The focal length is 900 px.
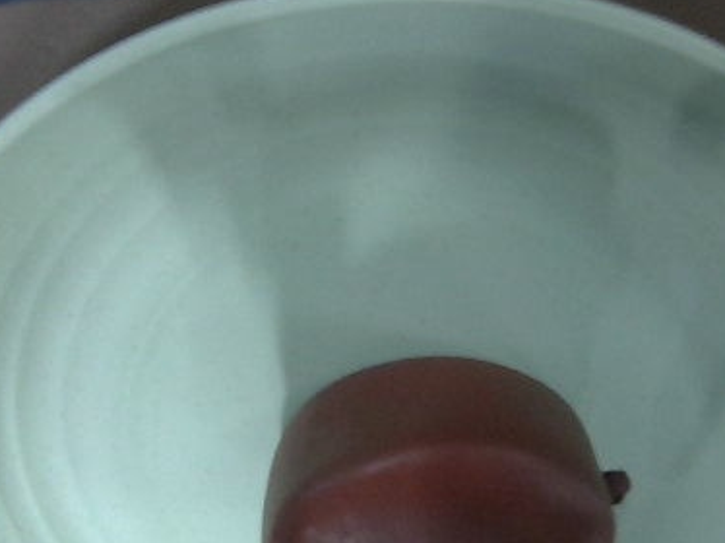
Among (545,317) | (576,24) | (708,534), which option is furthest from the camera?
(708,534)

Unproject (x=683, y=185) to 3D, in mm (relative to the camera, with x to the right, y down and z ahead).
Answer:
(54, -15, 152)

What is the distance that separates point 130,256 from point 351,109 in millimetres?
48

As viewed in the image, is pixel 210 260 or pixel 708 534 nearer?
pixel 210 260

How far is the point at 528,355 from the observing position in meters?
0.172

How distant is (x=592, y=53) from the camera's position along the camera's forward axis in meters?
0.131

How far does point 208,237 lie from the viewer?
161 mm

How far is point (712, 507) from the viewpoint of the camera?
0.186 meters

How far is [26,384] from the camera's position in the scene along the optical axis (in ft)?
0.560

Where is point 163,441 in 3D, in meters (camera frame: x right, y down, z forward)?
(-0.040, 0.034, 0.180)

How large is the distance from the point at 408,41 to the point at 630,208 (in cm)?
5.1

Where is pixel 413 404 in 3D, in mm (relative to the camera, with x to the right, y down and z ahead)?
(9, 23, 152)

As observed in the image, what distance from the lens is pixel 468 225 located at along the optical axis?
0.527ft

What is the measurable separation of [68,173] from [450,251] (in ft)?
0.217

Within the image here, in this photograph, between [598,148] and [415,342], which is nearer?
[598,148]

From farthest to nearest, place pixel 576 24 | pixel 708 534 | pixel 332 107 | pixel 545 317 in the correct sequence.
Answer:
pixel 708 534 → pixel 545 317 → pixel 332 107 → pixel 576 24

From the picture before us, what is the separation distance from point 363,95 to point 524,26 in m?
0.030

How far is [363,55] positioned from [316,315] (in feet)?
0.171

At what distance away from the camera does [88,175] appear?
5.83 inches

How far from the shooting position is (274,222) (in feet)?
0.526

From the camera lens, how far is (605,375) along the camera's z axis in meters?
0.174

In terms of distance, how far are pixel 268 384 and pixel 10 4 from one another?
80 mm

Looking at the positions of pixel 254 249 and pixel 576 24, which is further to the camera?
pixel 254 249
